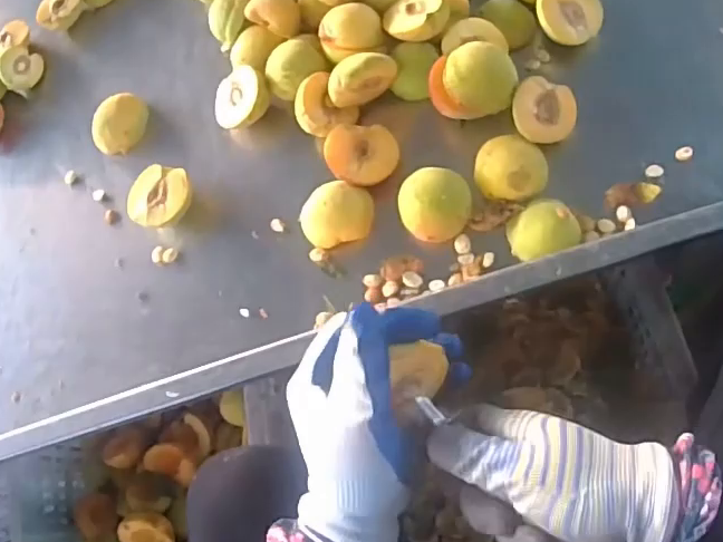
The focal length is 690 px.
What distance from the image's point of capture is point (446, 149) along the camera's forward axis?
61.8cm

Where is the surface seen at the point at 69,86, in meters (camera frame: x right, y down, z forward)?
(-0.343, -0.224, 0.739)

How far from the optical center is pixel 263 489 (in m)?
0.494

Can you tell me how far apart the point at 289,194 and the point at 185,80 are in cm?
19.6

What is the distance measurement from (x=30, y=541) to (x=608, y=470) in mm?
714

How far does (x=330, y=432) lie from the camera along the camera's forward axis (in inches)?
14.02

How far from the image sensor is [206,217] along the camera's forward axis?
0.624 meters

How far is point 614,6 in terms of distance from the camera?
612mm

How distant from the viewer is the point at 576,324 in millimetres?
770

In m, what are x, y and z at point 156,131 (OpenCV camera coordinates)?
(-0.212, -0.147, 0.681)

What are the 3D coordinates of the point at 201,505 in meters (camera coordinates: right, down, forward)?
(-0.119, 0.169, 0.470)

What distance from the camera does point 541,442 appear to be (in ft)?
1.035

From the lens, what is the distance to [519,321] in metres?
0.789

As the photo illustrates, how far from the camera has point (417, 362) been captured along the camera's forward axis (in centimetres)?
37.4
